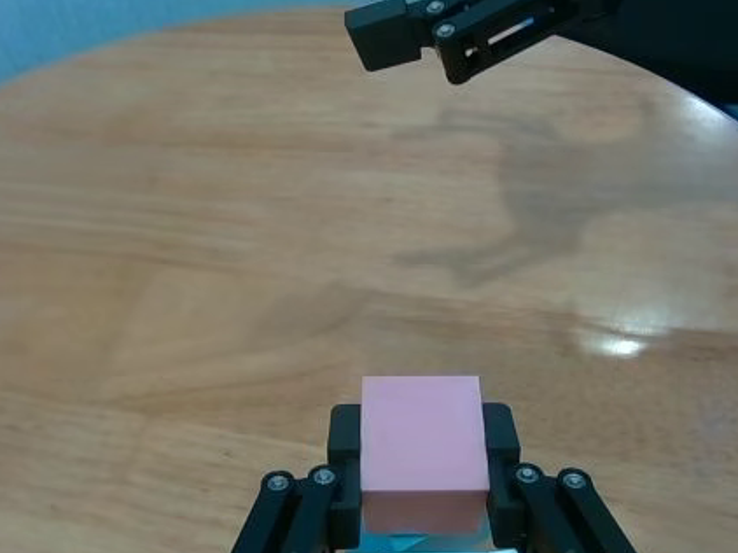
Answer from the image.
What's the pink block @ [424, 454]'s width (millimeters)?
29 millimeters
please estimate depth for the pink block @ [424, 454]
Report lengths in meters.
0.159 meters
